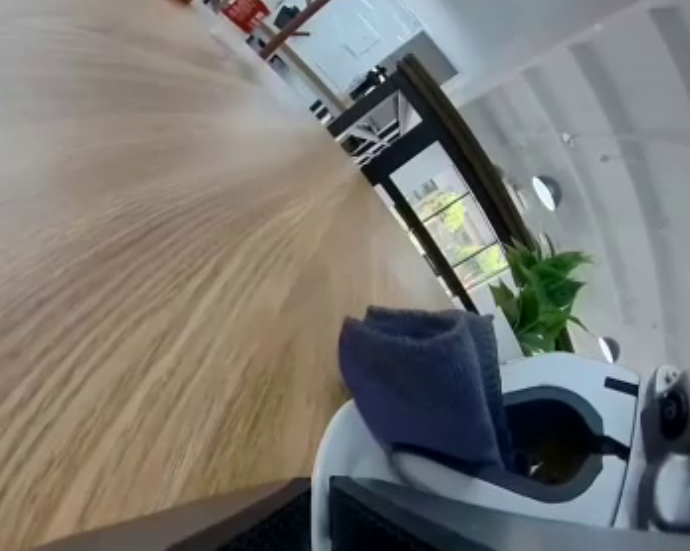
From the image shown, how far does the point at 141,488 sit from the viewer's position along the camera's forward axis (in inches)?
2.18

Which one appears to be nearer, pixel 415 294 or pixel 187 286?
pixel 187 286

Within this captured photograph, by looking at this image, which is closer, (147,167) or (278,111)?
(147,167)

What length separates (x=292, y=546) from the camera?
0.069 meters

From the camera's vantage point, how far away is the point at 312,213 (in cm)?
26.8

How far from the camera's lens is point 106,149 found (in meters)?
0.111

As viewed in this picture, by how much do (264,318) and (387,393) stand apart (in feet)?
0.220

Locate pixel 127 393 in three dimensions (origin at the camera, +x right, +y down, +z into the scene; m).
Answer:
(-0.062, 0.032, 0.069)

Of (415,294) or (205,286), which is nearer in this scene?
(205,286)

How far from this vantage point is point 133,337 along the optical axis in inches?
3.16

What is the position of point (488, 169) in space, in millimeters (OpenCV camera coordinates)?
(350, -268, 711)

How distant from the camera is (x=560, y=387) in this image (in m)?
0.114

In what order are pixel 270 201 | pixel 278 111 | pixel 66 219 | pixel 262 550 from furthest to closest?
pixel 278 111, pixel 270 201, pixel 66 219, pixel 262 550

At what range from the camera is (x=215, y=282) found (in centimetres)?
12.5

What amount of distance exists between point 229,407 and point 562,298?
0.569m

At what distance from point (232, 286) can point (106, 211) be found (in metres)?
0.062

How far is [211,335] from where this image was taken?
10.7 centimetres

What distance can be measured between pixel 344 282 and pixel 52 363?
0.199 meters

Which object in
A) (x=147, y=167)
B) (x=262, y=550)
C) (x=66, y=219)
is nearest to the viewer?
(x=262, y=550)

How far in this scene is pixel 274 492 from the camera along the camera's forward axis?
0.261 ft

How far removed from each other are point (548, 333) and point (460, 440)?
485mm

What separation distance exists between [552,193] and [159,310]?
4773 millimetres

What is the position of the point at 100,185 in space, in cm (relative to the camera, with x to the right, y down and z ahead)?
(-9.6, -4.1, 9.9)
